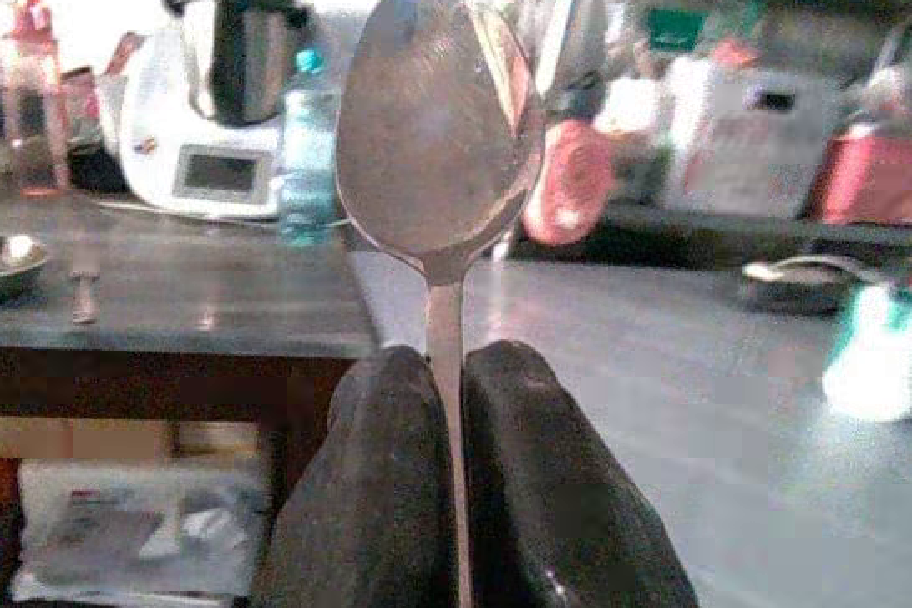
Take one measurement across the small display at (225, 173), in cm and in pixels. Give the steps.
Actual span ≈ 9.1 cm
Endpoints: (187, 170), (253, 176)
Span in the image = √((253 - 187)² + (176 - 170)²) = 66 px
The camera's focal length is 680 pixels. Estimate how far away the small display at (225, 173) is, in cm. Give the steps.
Distance from the camera = focal length × actual span / span in the image = 680 × 9.1 / 66 = 93.8 cm
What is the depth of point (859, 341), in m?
0.519
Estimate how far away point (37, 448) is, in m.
1.096
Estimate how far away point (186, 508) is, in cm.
105.9
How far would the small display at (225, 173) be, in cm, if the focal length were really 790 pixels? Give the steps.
Distance from the camera = focal length × actual span / span in the image = 790 × 9.1 / 66 = 108.9 cm
